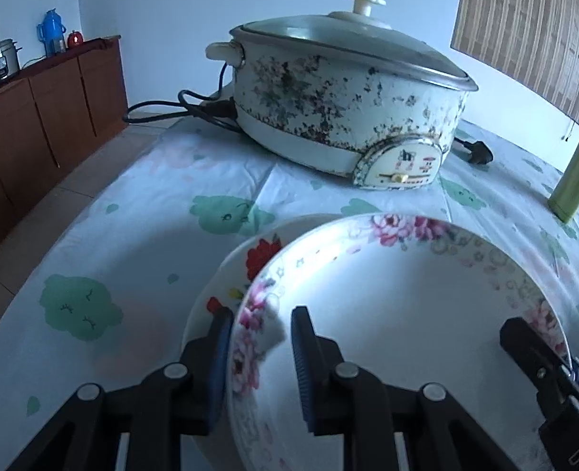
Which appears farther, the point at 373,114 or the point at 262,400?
the point at 373,114

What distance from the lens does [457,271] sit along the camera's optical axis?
0.161m

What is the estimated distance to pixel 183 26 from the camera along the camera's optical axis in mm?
1397

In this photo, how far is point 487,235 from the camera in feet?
0.819

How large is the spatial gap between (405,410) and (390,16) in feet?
5.638

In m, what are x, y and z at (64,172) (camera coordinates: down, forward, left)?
(-0.431, 1.454, 1.461)

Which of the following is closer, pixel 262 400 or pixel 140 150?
pixel 262 400

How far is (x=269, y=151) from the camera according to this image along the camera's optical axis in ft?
0.952

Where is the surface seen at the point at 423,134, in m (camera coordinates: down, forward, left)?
(-0.089, 0.227, -0.120)

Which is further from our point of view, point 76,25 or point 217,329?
point 76,25

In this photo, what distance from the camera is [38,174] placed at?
124.0 cm

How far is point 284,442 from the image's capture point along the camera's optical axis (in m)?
0.096

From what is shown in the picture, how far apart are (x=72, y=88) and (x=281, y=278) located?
79.00 inches

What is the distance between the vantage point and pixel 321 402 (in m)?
0.069

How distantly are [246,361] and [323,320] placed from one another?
0.050 metres

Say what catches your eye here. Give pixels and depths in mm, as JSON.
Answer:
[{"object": "red-flower plate", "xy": [242, 269], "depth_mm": 145}]

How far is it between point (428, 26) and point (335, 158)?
61.94 inches

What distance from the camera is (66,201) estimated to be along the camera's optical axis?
1.330 meters
